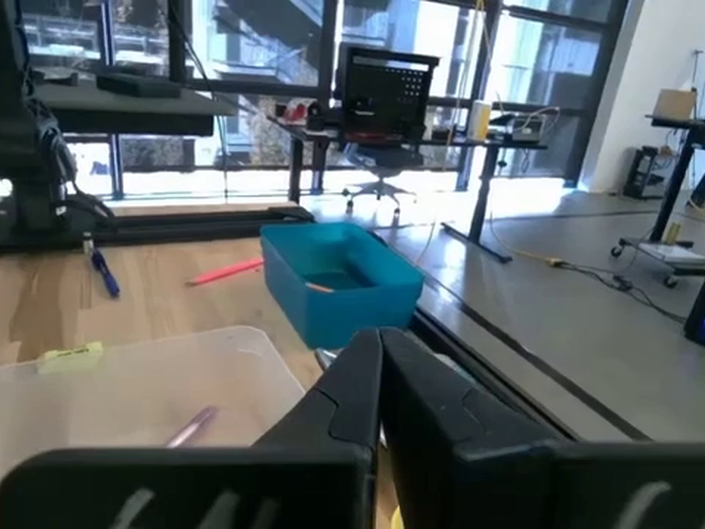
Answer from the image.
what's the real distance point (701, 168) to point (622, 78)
1.10 m
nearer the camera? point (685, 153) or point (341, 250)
Point (341, 250)
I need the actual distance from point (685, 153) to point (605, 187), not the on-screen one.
1.99 m
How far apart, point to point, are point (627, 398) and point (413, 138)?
1.52 m
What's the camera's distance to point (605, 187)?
4.90 m
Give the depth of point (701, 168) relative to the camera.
4.04 m
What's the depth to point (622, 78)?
4.46 m
